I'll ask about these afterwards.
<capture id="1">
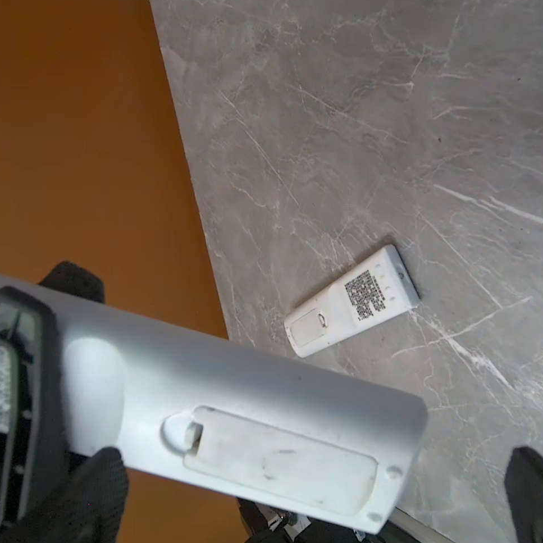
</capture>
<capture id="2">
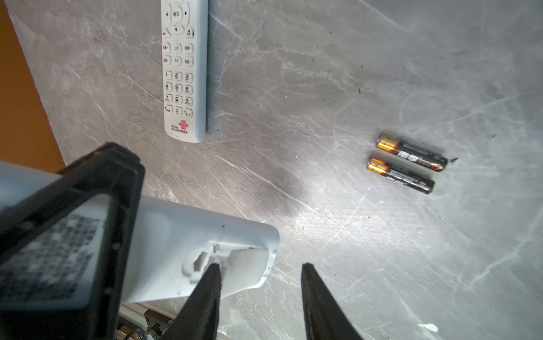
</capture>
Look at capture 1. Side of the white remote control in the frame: right.
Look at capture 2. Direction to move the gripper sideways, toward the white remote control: left.
